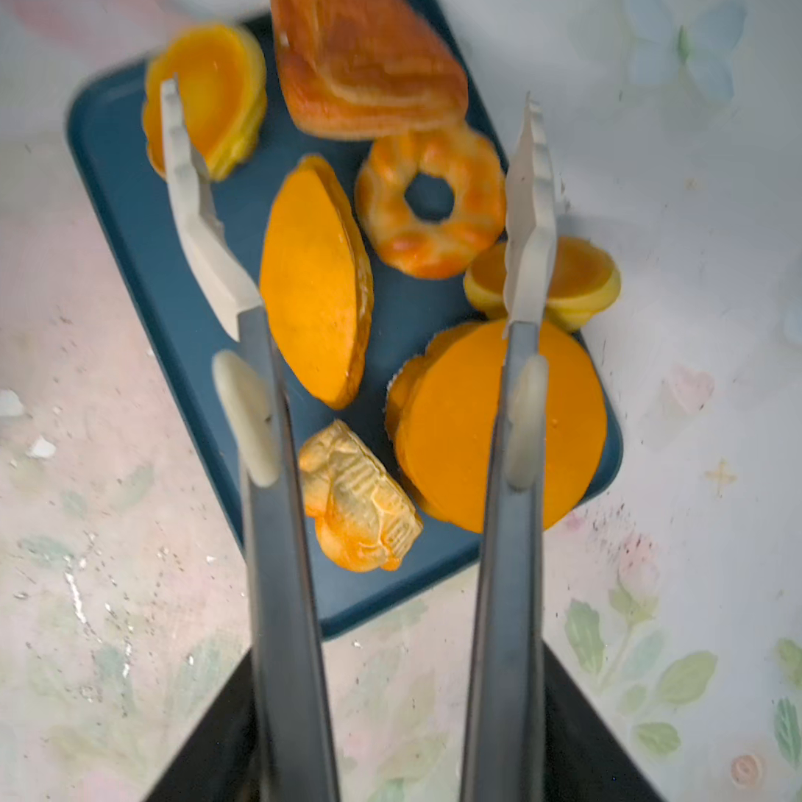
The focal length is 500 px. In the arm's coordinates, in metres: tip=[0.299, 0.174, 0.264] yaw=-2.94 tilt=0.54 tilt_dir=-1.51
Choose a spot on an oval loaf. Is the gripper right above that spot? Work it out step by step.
Oval loaf: at (313, 277)
Spot straight below the gripper: (358, 508)
Error right in the image ≈ -0.025 m
Error up in the image ≈ 0.122 m
Image right, in the arm's axes = (cos(yaw), sin(yaw)) = (cos(-2.94), sin(-2.94)) = (-0.980, -0.200)
Image up, in the arm's axes = (-sin(yaw), cos(yaw)) = (0.200, -0.980)
Move = error right * image right + error up * image up = -0.025 * (-0.980, -0.200) + 0.122 * (0.200, -0.980) = (0.049, -0.115) m
New position = tip + move = (0.299, 0.174) + (0.049, -0.115) = (0.348, 0.059) m
Distance to move = sqrt(0.049^2 + (-0.115)^2) = 0.125 m
Lined up (within 0.02 m)? 0.125 >= 0.02, so no
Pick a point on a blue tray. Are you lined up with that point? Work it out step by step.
Blue tray: at (144, 226)
Spot straight below the gripper: (358, 508)
Error right in the image ≈ -0.143 m
Error up in the image ≈ 0.166 m
Image right, in the arm's axes = (cos(yaw), sin(yaw)) = (cos(-2.94), sin(-2.94)) = (-0.980, -0.200)
Image up, in the arm's axes = (-sin(yaw), cos(yaw)) = (0.200, -0.980)
Move = error right * image right + error up * image up = -0.143 * (-0.980, -0.200) + 0.166 * (0.200, -0.980) = (0.173, -0.134) m
New position = tip + move = (0.299, 0.174) + (0.173, -0.134) = (0.472, 0.040) m
Distance to move = sqrt(0.173^2 + (-0.134)^2) = 0.219 m
Lined up (within 0.02 m)? 0.219 >= 0.02, so no
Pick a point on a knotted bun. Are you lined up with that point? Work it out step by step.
Knotted bun: at (357, 494)
Spot straight below the gripper: (358, 508)
Error right in the image ≈ -0.001 m
Error up in the image ≈ 0.006 m
Image right, in the arm's axes = (cos(yaw), sin(yaw)) = (cos(-2.94), sin(-2.94)) = (-0.980, -0.200)
Image up, in the arm's axes = (-sin(yaw), cos(yaw)) = (0.200, -0.980)
Move = error right * image right + error up * image up = -0.001 * (-0.980, -0.200) + 0.006 * (0.200, -0.980) = (0.002, -0.006) m
New position = tip + move = (0.299, 0.174) + (0.002, -0.006) = (0.301, 0.168) m
Distance to move = sqrt(0.002^2 + (-0.006)^2) = 0.006 m
Lined up (within 0.02 m)? 0.006 < 0.02, so yes
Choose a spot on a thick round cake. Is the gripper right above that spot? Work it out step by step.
Thick round cake: at (442, 424)
Spot straight below the gripper: (358, 508)
Error right in the image ≈ 0.043 m
Error up in the image ≈ 0.040 m
Image right, in the arm's axes = (cos(yaw), sin(yaw)) = (cos(-2.94), sin(-2.94)) = (-0.980, -0.200)
Image up, in the arm's axes = (-sin(yaw), cos(yaw)) = (0.200, -0.980)
Move = error right * image right + error up * image up = 0.043 * (-0.980, -0.200) + 0.040 * (0.200, -0.980) = (-0.034, -0.048) m
New position = tip + move = (0.299, 0.174) + (-0.034, -0.048) = (0.265, 0.126) m
Distance to move = sqrt((-0.034)^2 + (-0.048)^2) = 0.059 m
Lined up (within 0.02 m)? 0.059 >= 0.02, so no
